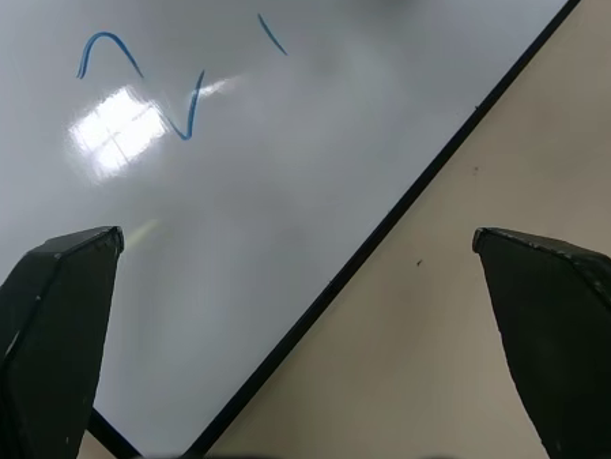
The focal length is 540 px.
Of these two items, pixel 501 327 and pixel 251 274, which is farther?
pixel 251 274

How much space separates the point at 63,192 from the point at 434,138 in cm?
13.3

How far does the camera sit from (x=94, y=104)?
0.15 metres

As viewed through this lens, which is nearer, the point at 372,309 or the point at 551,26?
the point at 372,309

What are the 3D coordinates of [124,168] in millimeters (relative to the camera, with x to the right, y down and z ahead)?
(-54, -18, 155)

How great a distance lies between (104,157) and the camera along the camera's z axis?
15.3 centimetres

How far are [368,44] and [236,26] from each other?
0.05 metres

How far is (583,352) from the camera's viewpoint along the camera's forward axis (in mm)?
77

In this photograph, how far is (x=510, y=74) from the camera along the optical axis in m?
0.22

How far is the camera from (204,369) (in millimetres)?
158

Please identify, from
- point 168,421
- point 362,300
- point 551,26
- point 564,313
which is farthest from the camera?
point 551,26

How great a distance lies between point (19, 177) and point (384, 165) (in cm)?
11.9

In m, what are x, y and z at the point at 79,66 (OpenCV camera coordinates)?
(-0.068, -0.049, 0.153)

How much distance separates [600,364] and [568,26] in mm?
210

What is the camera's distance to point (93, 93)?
0.503ft

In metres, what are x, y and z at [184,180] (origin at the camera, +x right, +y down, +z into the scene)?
(-0.037, -0.015, 0.163)

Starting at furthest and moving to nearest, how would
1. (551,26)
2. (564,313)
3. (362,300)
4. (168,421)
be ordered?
(551,26), (362,300), (168,421), (564,313)

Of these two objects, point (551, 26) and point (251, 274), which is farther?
point (551, 26)

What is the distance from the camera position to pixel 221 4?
0.17 m

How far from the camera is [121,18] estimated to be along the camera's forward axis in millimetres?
160

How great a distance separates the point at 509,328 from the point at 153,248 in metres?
0.10

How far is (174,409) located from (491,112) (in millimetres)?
163

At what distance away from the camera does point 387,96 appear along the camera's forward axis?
0.20 meters
